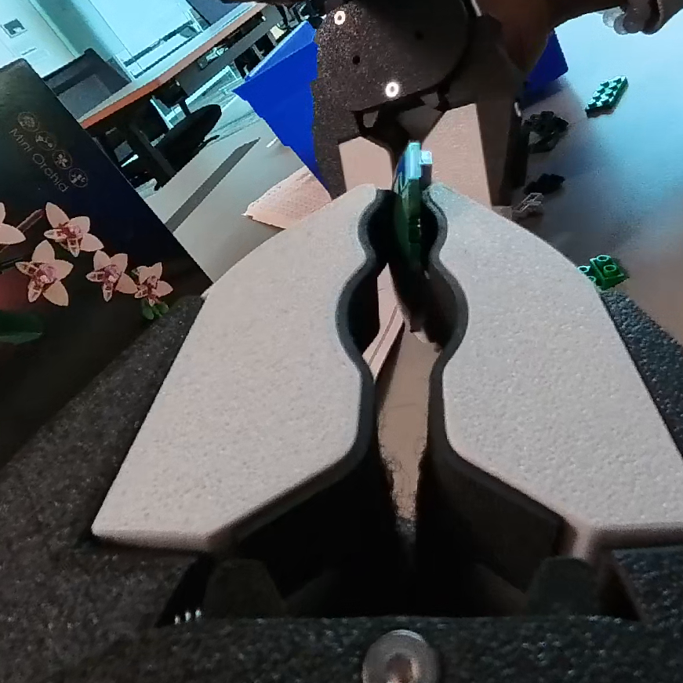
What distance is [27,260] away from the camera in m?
0.36

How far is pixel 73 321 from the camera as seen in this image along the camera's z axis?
374 millimetres

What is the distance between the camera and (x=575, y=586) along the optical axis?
0.06 metres

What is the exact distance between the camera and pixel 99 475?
0.08 metres

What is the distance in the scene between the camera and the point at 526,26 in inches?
10.19

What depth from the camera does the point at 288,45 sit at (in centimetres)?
52.5

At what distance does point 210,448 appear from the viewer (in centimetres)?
7.8

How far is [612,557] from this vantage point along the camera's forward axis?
2.51 inches

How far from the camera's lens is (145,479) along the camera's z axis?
0.247ft
